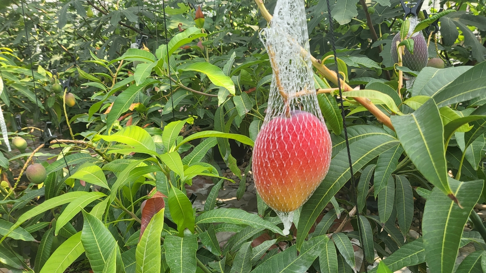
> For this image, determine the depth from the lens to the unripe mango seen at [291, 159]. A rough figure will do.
Approx. 40 centimetres
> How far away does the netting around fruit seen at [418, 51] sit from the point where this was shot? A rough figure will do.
Approx. 78 centimetres
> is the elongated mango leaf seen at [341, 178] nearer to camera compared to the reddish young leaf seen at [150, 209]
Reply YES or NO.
YES
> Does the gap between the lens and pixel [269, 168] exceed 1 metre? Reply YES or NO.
NO
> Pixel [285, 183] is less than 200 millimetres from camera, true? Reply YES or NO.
NO
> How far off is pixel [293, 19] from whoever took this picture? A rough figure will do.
Approx. 41 centimetres
